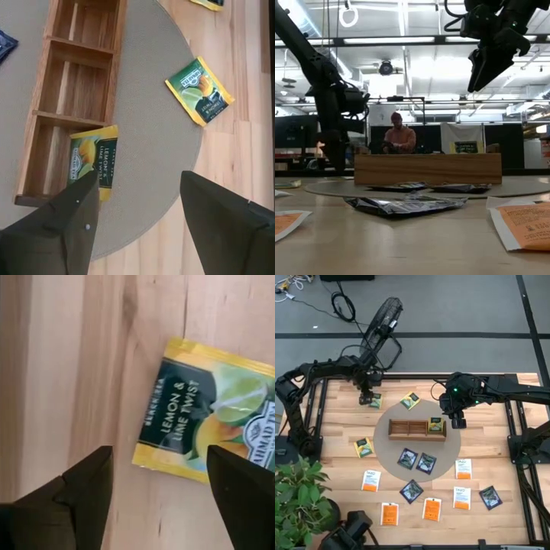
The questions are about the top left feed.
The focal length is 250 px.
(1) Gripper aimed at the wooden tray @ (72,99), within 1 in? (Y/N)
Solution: N.
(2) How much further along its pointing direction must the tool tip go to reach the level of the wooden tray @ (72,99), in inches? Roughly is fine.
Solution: About 7 in along the axis.
